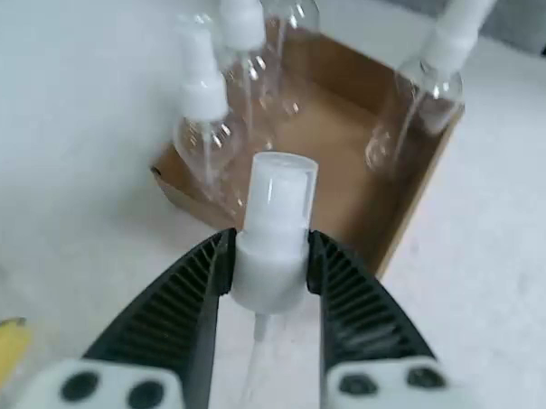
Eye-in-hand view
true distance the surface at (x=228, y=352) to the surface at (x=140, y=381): 26 cm.
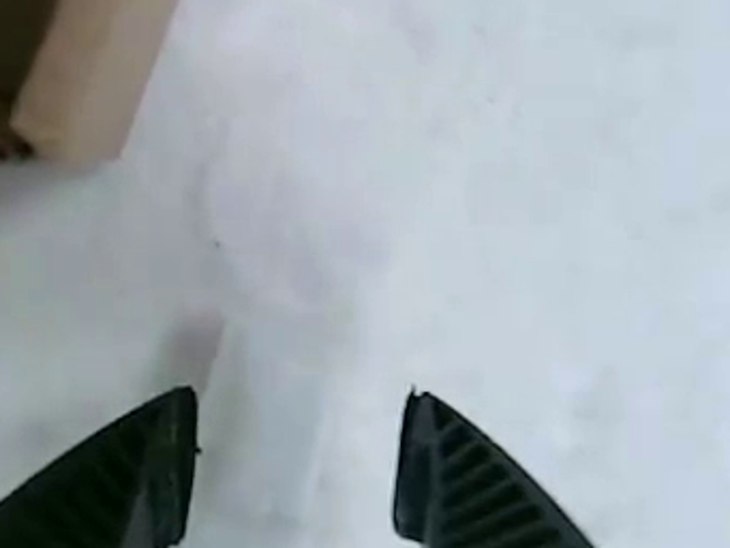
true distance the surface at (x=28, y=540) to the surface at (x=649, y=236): 10 cm.
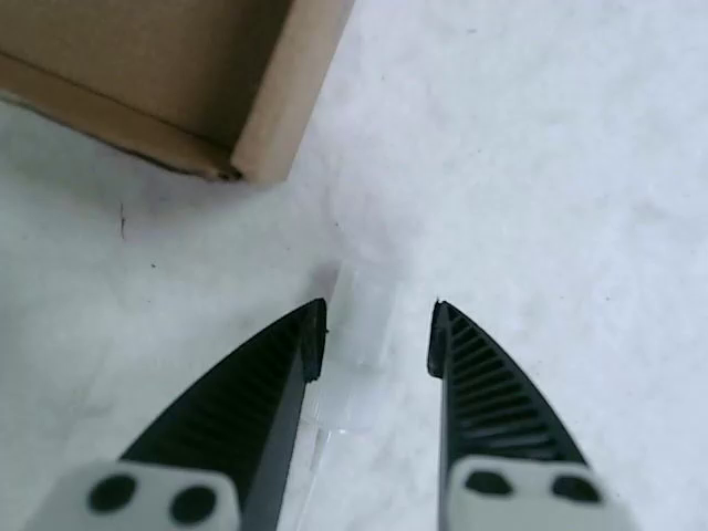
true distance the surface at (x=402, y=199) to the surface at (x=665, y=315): 8 cm.
